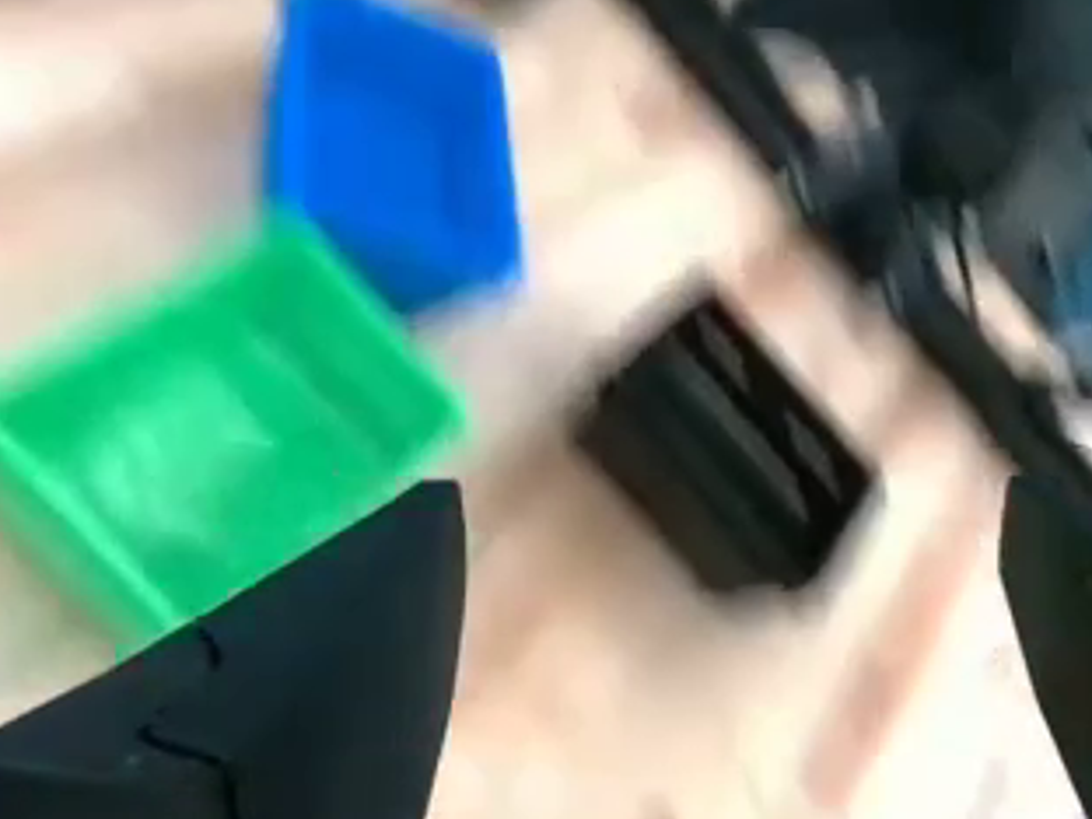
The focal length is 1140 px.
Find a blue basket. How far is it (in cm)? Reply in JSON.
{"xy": [390, 124], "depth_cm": 61.0}
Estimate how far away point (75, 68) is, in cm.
51.8
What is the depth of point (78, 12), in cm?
53.6
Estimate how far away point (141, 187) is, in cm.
50.9
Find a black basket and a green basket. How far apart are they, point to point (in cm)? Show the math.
Black basket: pixel (708, 439), depth ≈ 56.5 cm
Green basket: pixel (187, 442), depth ≈ 45.8 cm
Offset in the image plane ≈ 21.8 cm
Depth offset = 56.5 − 45.8 = 10.7 cm
Straight-line distance = √(offset in the image plane² + depth offset²) = √(21.8² + 10.7²) = 24.3 cm
